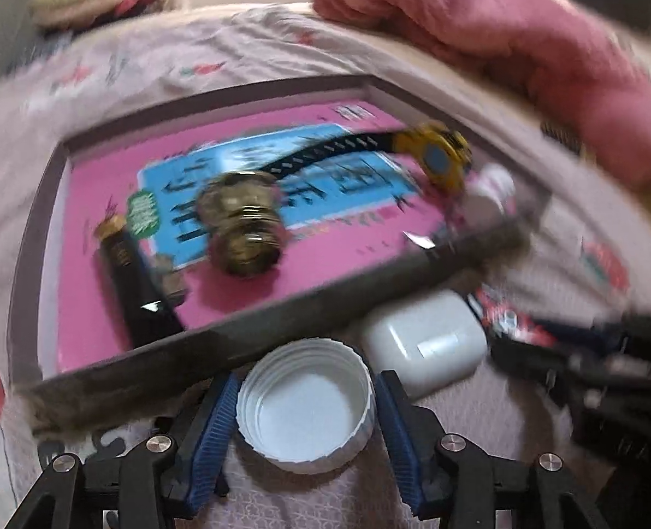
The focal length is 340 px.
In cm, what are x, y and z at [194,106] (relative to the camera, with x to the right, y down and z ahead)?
(-11.0, -13.7, 25.1)

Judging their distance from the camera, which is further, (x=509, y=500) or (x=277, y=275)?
(x=277, y=275)

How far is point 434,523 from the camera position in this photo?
0.09 metres

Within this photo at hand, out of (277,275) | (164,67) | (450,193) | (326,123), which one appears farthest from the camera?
(164,67)

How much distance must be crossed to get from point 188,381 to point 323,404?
0.05m

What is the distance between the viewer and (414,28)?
27.94 inches

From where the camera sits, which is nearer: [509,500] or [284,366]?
[509,500]

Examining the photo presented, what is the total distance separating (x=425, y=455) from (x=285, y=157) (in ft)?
0.56

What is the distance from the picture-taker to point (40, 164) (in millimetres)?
224

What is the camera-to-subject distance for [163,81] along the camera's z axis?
13.63 inches

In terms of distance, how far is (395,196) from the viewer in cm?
20.7

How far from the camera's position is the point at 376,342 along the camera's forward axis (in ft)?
0.44

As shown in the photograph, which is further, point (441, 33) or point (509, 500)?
point (441, 33)

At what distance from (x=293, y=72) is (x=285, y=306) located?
0.40 metres

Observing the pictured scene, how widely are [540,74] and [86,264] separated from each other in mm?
721

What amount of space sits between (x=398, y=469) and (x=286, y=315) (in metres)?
0.06

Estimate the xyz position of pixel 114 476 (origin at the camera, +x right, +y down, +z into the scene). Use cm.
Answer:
(-5.2, 5.1, 5.8)

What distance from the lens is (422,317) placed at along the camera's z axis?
143mm

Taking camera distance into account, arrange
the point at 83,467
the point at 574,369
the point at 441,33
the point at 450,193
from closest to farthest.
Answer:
the point at 83,467, the point at 574,369, the point at 450,193, the point at 441,33

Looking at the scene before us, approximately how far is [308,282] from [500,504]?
0.12m

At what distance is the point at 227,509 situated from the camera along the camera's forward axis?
91mm

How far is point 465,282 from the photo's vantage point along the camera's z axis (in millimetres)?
174

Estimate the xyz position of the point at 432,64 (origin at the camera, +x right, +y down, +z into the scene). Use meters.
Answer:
(0.228, -0.424, 0.596)
